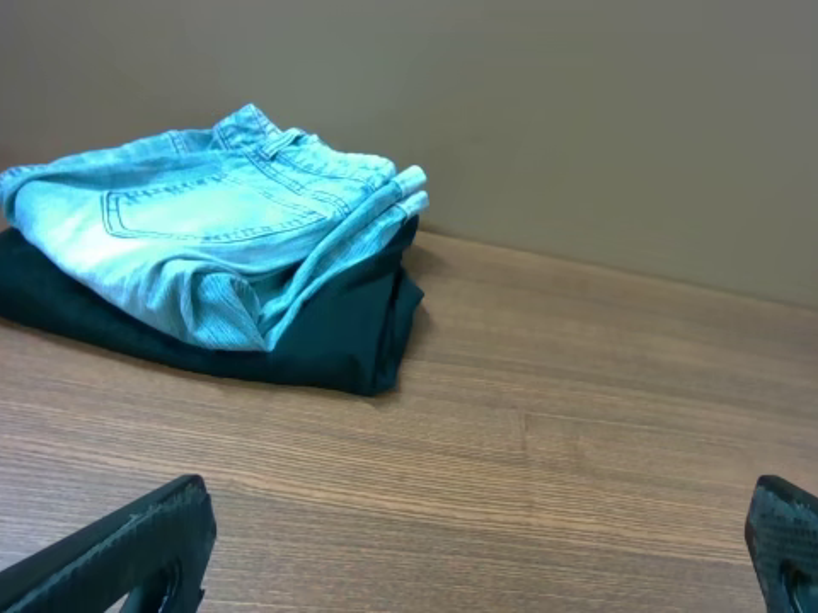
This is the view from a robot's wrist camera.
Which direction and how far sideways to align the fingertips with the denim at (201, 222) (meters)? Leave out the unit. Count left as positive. +0.201
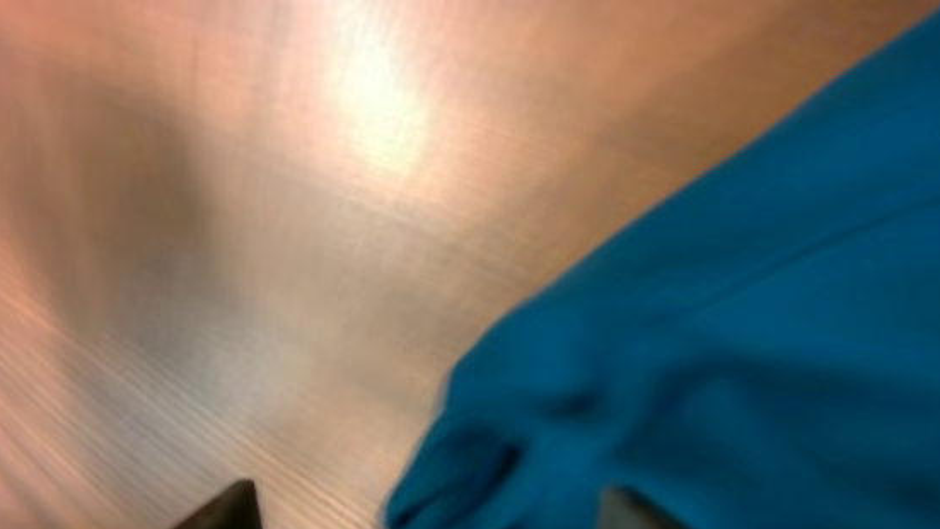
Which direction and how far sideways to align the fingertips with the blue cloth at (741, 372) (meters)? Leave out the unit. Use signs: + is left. -0.092
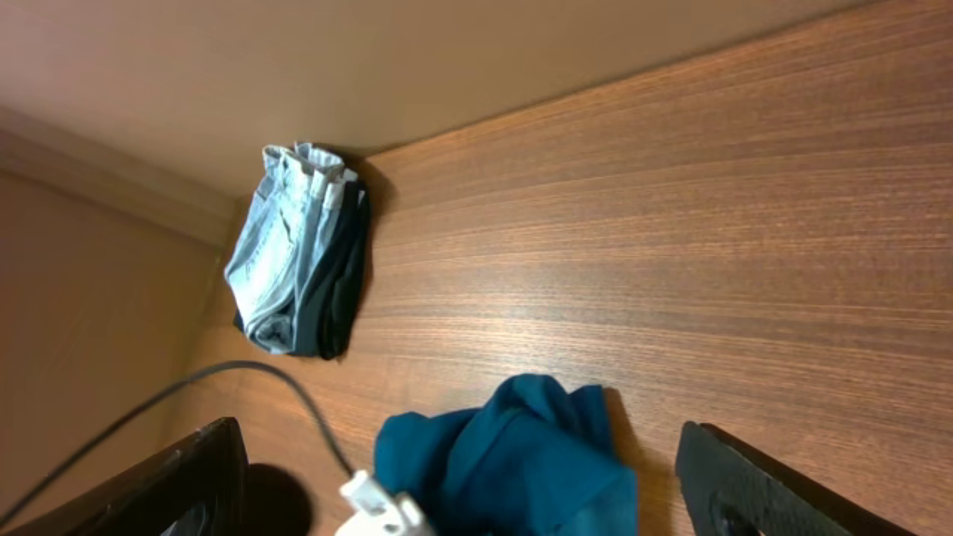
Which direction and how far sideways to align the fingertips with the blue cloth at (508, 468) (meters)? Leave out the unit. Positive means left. -0.025
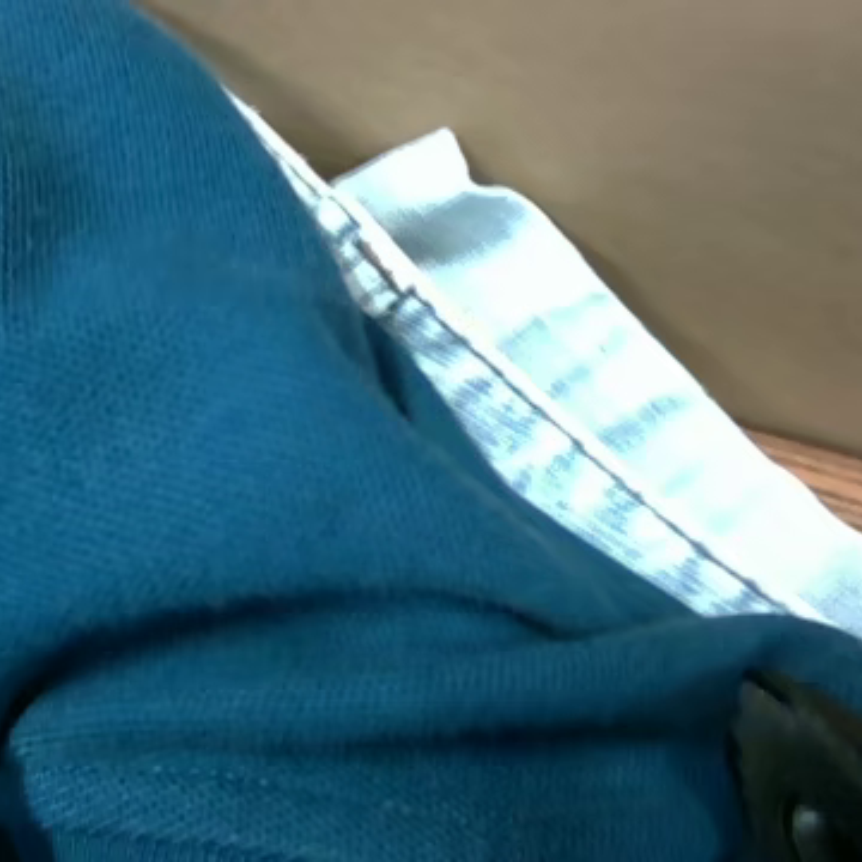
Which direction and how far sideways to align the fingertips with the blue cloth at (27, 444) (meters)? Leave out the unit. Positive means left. +0.037
